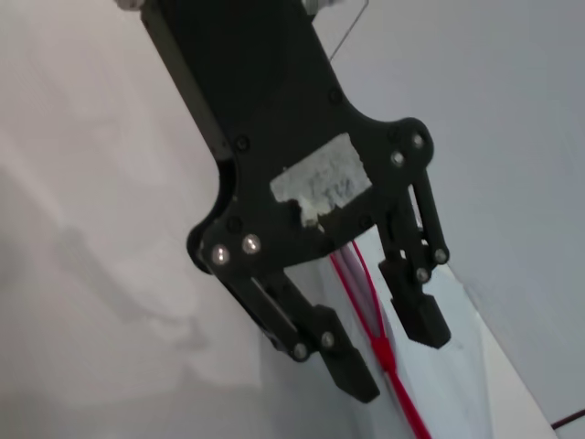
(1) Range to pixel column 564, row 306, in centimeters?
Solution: I'd say 40.1 cm.
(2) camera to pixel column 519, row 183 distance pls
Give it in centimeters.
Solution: The depth is 41.0 cm.
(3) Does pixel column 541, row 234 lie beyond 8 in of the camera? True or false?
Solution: True
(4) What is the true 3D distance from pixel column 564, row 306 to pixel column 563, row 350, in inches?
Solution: About 1.3 in apart.
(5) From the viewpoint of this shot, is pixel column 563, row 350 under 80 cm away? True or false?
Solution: True
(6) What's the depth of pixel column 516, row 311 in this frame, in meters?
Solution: Maybe 0.431 m.
